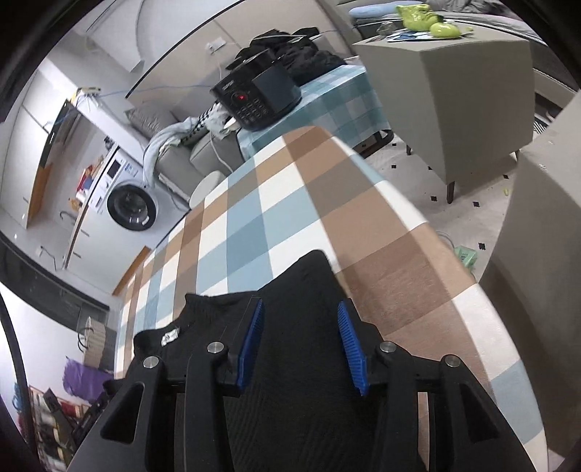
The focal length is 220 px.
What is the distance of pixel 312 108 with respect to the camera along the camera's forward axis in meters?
0.662

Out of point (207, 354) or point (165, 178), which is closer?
point (207, 354)

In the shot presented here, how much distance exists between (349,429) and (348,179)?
0.227 m

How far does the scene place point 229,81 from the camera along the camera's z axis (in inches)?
20.90

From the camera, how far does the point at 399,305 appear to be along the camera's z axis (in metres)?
0.141

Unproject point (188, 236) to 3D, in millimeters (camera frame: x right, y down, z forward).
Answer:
(-214, -28, 383)

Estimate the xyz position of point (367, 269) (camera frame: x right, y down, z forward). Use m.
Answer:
(0.052, 0.015, 0.168)

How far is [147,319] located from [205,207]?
0.831ft

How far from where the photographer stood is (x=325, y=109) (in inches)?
26.49

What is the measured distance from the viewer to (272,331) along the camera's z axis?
170mm

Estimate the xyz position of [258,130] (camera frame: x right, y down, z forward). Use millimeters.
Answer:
(-156, -444, 717)

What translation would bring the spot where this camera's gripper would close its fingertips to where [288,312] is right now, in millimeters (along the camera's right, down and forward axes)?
(-11, 13, 43)

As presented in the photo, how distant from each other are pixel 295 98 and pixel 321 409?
2.796ft

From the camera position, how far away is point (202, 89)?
1.418 m

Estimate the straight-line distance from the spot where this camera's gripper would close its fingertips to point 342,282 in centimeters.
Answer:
5.7

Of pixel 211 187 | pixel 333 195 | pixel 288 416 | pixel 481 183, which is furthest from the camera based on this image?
pixel 211 187

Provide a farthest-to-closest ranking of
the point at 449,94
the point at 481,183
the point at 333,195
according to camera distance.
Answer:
the point at 481,183 → the point at 449,94 → the point at 333,195

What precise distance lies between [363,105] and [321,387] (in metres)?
0.880

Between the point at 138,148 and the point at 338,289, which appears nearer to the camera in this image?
the point at 338,289

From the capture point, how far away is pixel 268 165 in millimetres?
340

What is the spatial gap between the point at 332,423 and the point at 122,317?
0.619 meters

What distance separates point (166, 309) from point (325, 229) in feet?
0.953

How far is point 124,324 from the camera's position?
412 mm

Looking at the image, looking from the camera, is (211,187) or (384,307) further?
(211,187)

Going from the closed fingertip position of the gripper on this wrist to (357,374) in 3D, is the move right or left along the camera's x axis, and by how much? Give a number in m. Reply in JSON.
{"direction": "right", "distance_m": 0.021}

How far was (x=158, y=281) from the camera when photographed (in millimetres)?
378

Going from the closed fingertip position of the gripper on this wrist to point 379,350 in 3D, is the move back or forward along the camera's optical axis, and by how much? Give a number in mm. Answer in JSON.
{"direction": "back", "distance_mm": 53}
